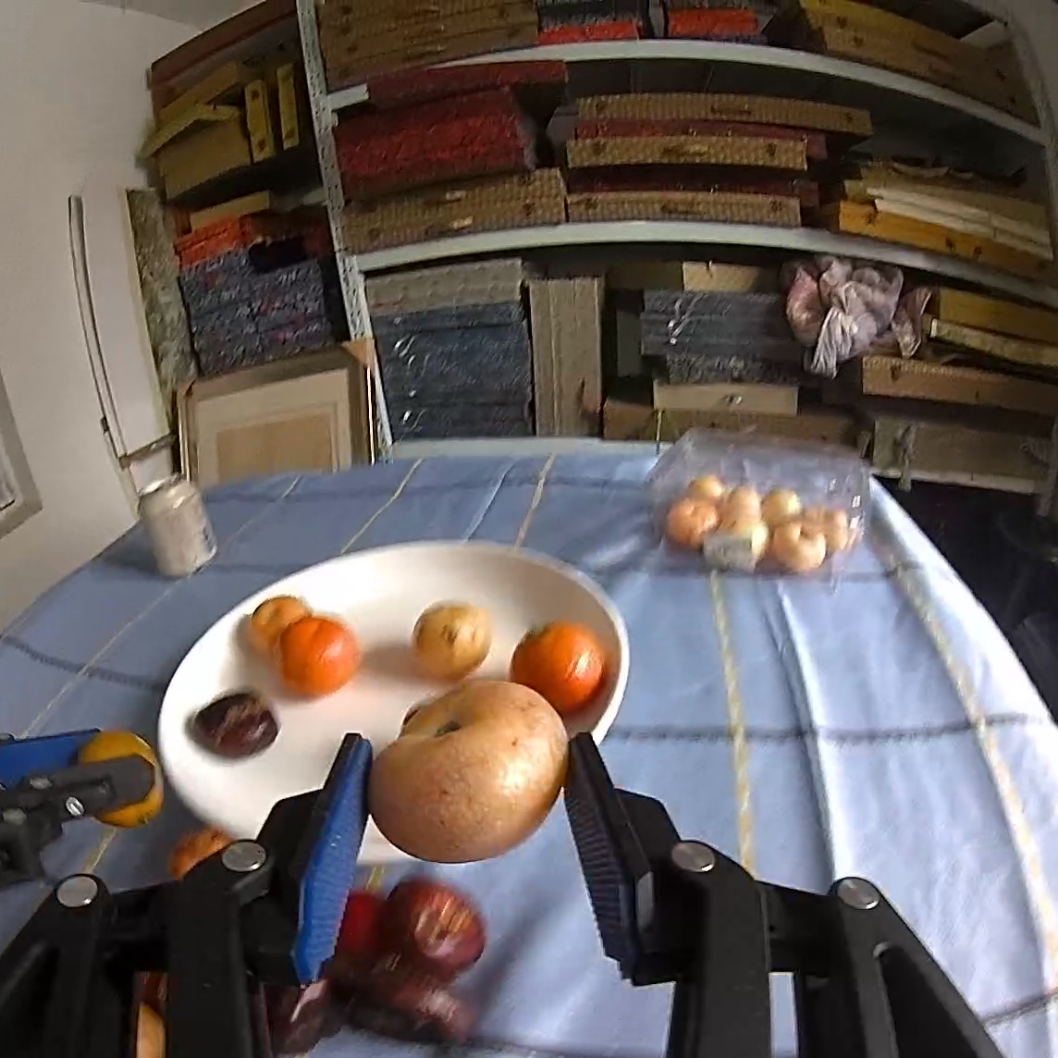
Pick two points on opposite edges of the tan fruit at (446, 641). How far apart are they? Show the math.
Real size ≈ 4.2 cm
Opposite edges: (412, 641), (490, 641)
Size in pixels = 490 − 412 = 78 px
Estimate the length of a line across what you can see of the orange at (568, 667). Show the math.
Real size ≈ 4.4 cm
Opposite edges: (524, 637), (599, 688)
Size in pixels = √((599 − 524)² + (688 − 637)²) = 91 px
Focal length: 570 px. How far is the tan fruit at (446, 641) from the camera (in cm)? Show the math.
Depth = focal length × real size / size in pixels = 570 × 4.2 / 78 = 30.7 cm
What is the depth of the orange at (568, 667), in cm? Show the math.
Depth = focal length × real size / size in pixels = 570 × 4.4 / 91 = 27.6 cm
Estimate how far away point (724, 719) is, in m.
0.272
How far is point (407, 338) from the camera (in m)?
1.312
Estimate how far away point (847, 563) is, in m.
0.372
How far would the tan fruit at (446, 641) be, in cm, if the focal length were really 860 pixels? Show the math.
Depth = focal length × real size / size in pixels = 860 × 4.2 / 78 = 46.3 cm
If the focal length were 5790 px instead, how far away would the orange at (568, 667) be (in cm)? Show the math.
Depth = focal length × real size / size in pixels = 5790 × 4.4 / 91 = 280.0 cm
